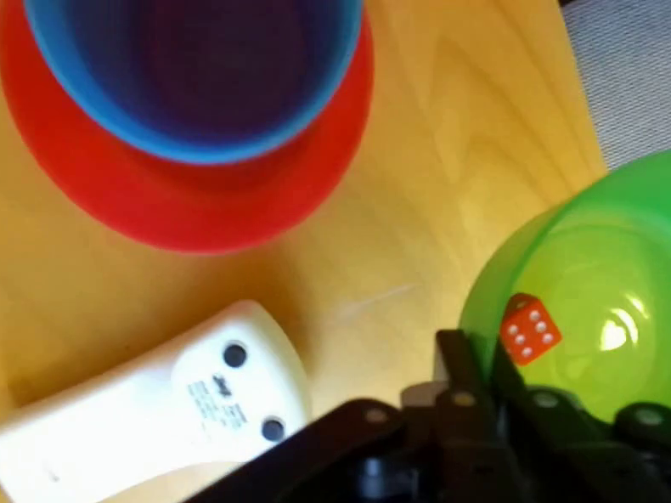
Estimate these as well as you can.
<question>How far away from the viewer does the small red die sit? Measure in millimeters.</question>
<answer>196 millimeters</answer>
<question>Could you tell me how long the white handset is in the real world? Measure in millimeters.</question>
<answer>133 millimeters</answer>
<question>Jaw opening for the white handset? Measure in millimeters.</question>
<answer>49 millimeters</answer>
